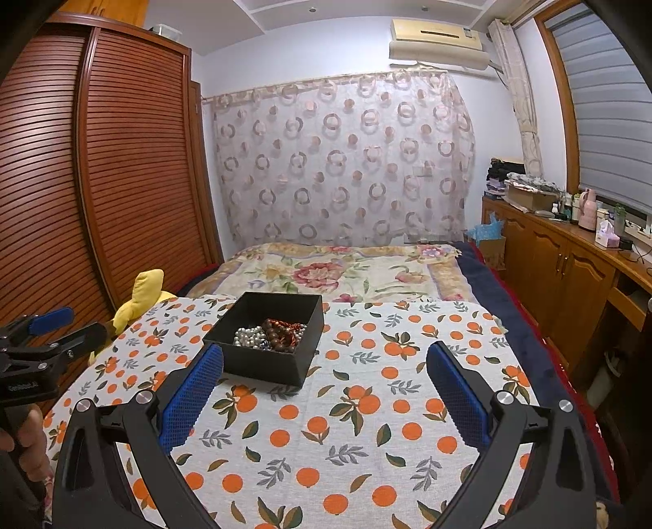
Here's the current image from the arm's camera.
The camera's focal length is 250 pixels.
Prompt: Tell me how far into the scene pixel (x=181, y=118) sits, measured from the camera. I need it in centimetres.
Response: ~100.5 centimetres

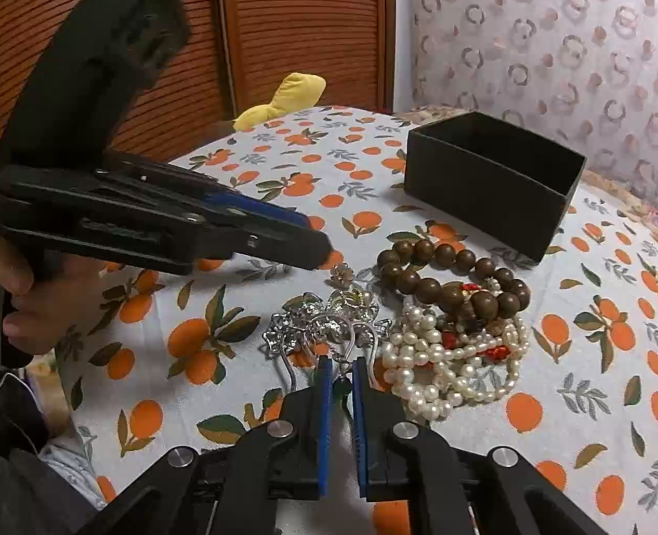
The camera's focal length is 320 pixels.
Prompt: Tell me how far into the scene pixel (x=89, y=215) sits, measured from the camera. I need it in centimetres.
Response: ~7.4 centimetres

